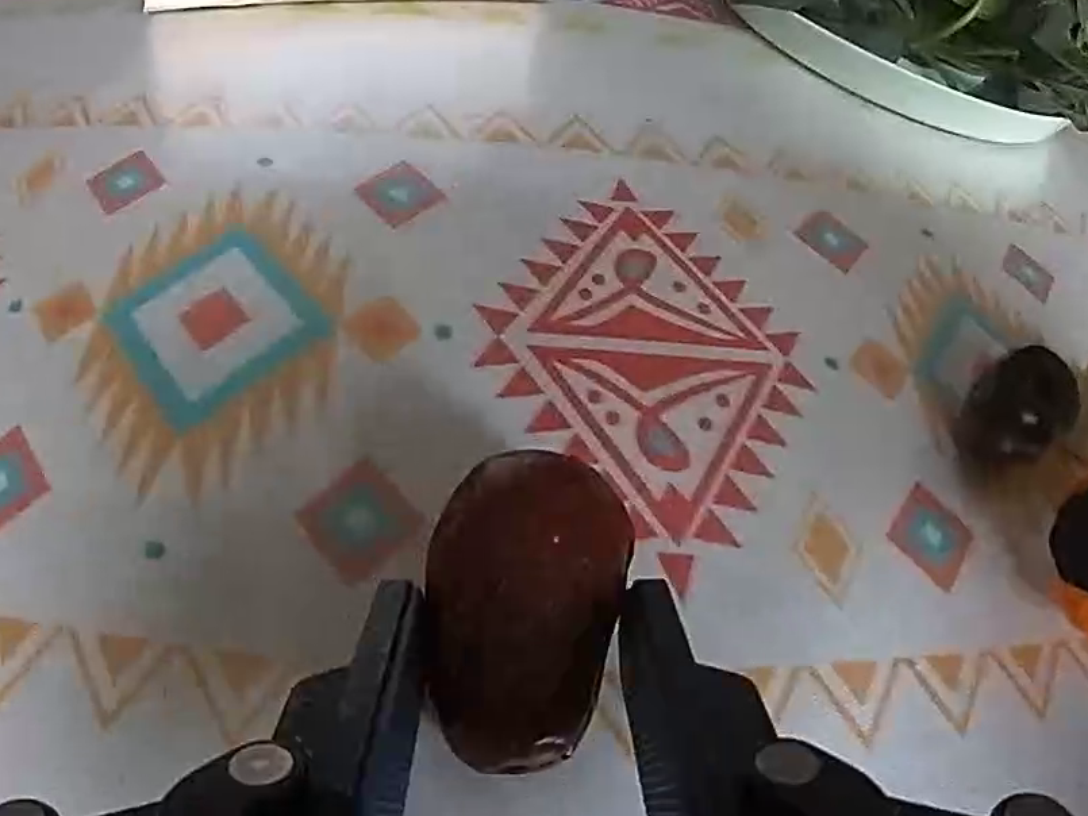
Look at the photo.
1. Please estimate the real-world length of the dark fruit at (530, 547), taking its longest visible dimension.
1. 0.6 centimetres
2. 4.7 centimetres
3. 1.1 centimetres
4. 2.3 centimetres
2
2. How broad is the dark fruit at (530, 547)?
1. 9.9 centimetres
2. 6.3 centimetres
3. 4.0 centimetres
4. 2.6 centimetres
4
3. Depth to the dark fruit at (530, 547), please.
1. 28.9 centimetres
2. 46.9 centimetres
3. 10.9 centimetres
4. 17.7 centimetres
3
